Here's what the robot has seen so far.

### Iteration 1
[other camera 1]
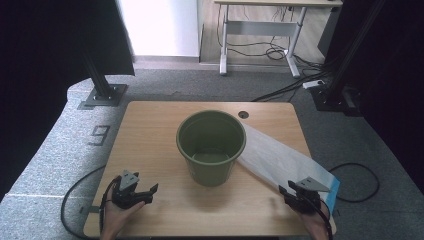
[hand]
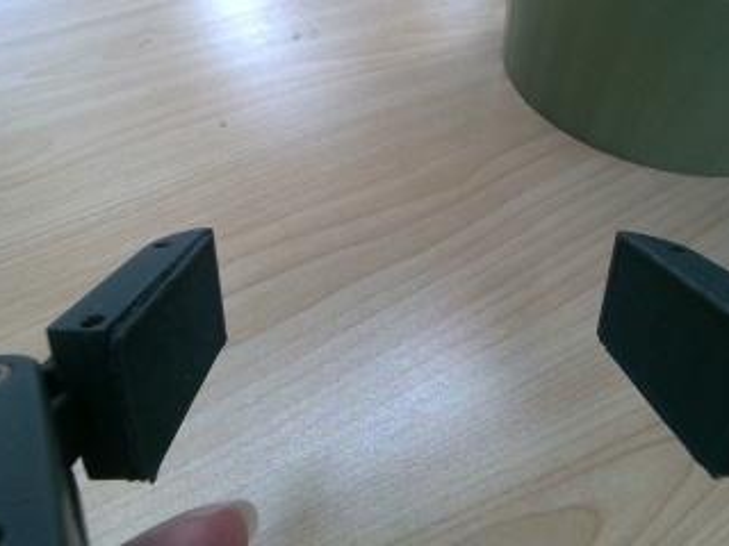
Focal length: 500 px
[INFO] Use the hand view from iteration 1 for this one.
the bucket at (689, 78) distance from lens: 0.169 meters

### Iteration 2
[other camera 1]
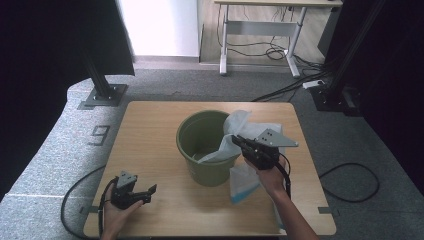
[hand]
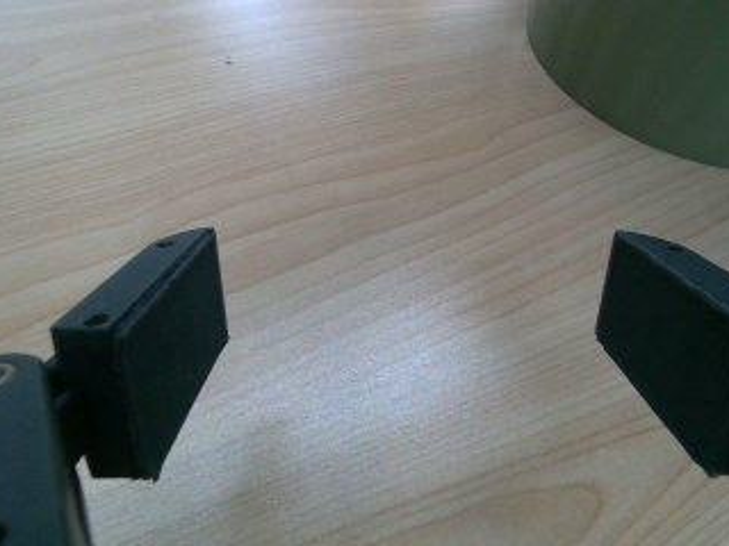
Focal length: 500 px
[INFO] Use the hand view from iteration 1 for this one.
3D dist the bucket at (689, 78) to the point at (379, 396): 0.155 meters
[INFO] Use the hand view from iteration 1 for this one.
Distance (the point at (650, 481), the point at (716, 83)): 0.137 meters
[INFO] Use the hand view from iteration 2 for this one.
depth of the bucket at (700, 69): 0.170 meters
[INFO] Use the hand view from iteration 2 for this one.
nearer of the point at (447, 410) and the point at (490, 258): The point at (447, 410)
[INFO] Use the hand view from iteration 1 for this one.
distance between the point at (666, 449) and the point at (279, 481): 0.115 meters
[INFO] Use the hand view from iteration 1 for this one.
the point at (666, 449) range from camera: 0.143 meters
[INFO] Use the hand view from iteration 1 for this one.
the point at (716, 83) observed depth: 0.167 meters
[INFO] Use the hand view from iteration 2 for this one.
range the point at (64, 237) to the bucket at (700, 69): 0.227 meters
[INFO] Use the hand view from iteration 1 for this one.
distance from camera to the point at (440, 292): 0.177 meters
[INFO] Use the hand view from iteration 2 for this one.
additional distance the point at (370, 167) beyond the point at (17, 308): 0.037 meters
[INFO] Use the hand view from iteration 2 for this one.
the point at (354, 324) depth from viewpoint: 0.155 meters
